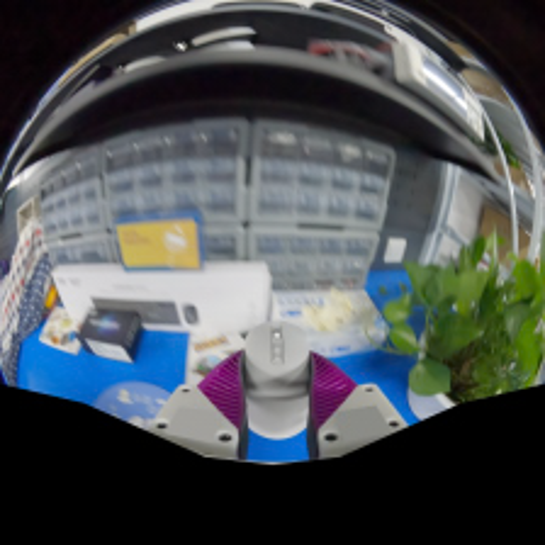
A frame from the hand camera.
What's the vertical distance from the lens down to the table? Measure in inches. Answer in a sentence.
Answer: It's 12.7 inches up.
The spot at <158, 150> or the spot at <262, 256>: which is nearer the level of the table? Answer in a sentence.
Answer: The spot at <262, 256> is lower.
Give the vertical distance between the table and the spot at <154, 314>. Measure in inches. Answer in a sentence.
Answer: It's 1.9 inches up.
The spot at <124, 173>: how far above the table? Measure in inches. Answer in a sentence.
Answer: It's 12.1 inches up.
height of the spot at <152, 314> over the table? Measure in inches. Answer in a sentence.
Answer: It's 1.8 inches up.
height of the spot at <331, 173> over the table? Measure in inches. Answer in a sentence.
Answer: Its height is 11.8 inches.
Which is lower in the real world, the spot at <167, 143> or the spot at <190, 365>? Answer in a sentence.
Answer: The spot at <190, 365> is lower.
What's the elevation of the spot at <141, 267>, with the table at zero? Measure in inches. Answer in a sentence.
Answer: It's 6.0 inches up.
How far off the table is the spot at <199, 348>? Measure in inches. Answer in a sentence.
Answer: Its height is 0.0 inches.
